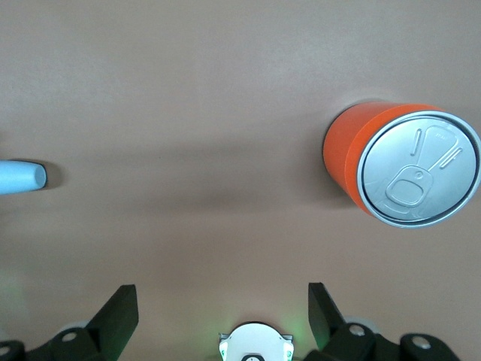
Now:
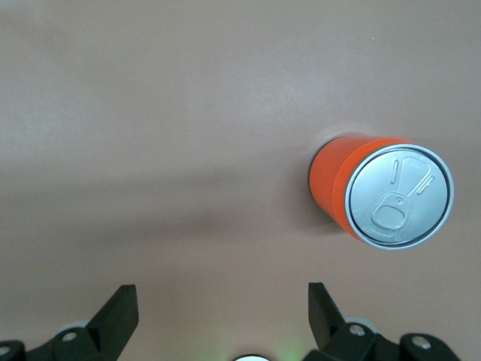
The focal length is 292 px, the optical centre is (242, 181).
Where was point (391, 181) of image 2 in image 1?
[412, 153]
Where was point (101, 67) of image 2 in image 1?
[105, 23]
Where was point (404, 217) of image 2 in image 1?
[423, 193]
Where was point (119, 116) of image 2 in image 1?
[125, 76]
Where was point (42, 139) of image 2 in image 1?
[49, 100]
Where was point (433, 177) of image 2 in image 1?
[461, 149]
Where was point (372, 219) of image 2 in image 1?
[386, 193]
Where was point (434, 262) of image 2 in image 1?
[453, 242]
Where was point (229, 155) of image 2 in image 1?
[239, 120]
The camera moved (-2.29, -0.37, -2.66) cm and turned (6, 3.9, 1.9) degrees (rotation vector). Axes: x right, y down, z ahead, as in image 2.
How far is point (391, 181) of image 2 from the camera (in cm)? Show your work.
In image 1: (412, 153)
Lens distortion: small
With the camera's turn undone = (412, 153) rotated by (-6, -3.9, -1.9) degrees = (385, 179)
Disparity in x = 385 − 391 = -6 px, too small to triangulate
Depth ≈ 43.6 cm
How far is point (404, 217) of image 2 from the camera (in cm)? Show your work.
In image 1: (423, 193)
Lens distortion: small
With the camera's turn undone = (423, 193) rotated by (-6, -3.9, -1.9) degrees = (399, 217)
Disparity in x = 399 − 404 = -5 px, too small to triangulate
Depth ≈ 44.6 cm
